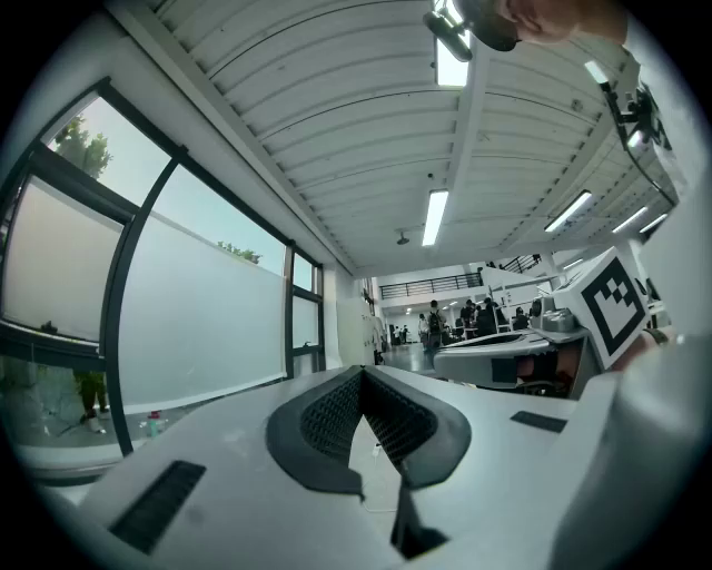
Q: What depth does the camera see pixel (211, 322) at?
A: 3.4 feet
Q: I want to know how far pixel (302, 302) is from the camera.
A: 7.8 feet
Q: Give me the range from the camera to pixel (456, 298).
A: 12.6 feet
